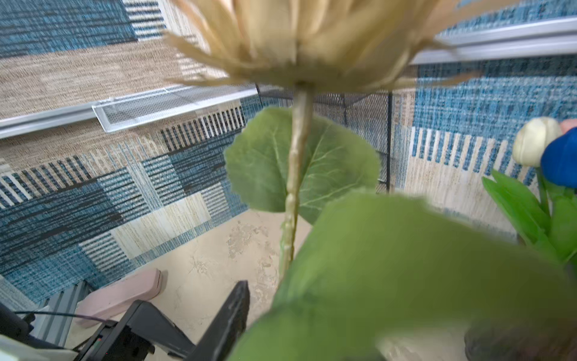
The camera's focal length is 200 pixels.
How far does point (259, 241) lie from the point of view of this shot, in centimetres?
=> 57.1 centimetres.
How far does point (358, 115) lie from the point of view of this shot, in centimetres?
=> 50.0 centimetres.
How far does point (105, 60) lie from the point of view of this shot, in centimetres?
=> 46.0 centimetres.
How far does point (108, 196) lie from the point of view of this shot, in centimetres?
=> 54.2 centimetres.
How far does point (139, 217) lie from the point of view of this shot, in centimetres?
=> 59.8 centimetres.
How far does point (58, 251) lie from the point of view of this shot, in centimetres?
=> 51.9 centimetres.
